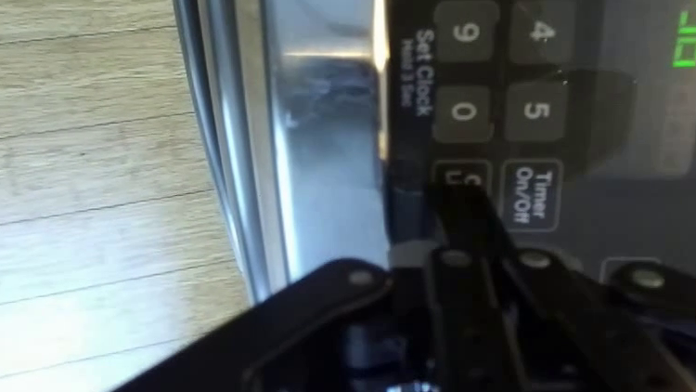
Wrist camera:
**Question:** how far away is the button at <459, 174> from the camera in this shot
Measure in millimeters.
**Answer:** 169 millimeters.

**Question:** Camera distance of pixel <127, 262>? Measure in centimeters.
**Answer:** 113.0 centimeters.

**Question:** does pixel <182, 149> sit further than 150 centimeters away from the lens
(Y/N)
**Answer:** N.

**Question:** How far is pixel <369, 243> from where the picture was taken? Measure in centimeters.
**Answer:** 17.4 centimeters.

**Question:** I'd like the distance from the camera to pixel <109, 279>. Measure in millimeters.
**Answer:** 1133 millimeters.

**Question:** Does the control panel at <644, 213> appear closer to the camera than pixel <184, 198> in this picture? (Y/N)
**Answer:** Y.

